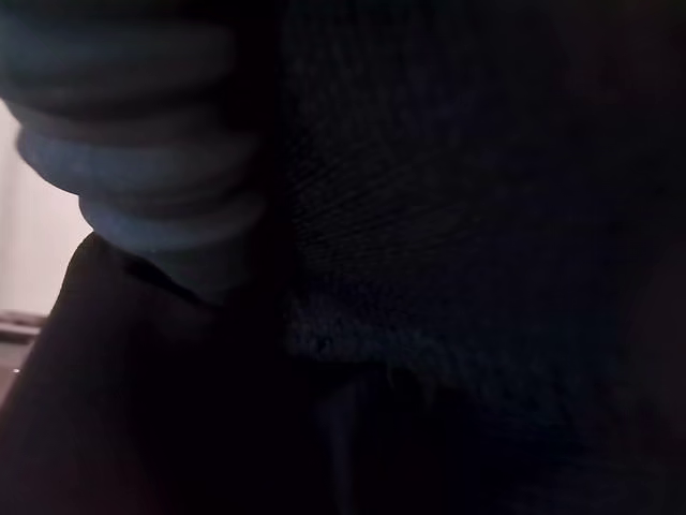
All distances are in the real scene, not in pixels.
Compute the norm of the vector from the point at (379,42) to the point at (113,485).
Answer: 12.3 cm
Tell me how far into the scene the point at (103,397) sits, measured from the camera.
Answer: 9.3 cm
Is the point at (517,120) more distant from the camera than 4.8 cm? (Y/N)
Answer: Y
